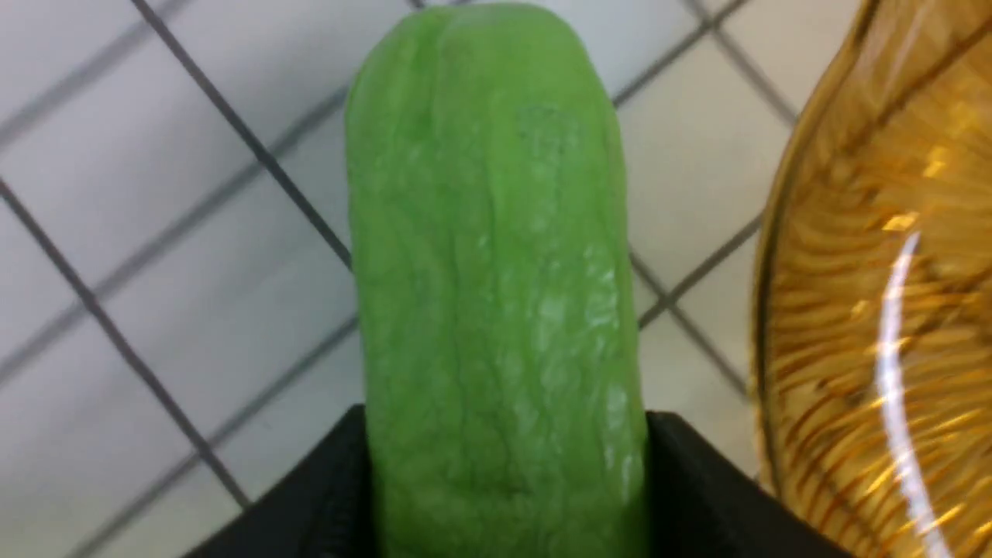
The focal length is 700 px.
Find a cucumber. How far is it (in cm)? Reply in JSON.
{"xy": [508, 425], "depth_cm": 9.0}
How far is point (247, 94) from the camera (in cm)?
15.4
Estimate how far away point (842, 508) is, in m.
0.144
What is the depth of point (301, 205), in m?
0.151
